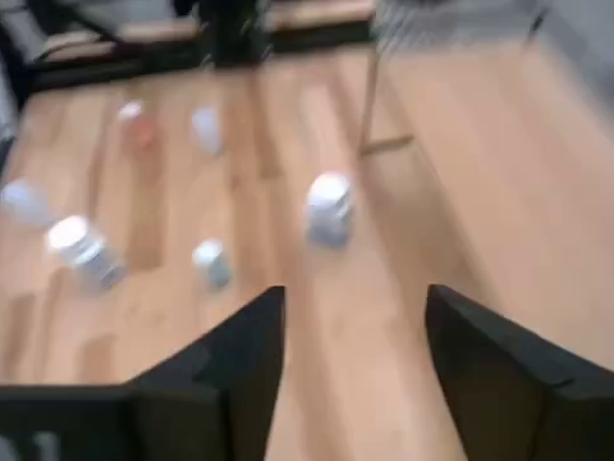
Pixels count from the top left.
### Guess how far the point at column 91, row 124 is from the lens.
67.4cm.

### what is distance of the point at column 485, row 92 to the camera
43.7cm.

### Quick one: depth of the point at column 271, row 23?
79.9cm.

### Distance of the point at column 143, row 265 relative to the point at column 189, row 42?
46.4cm.

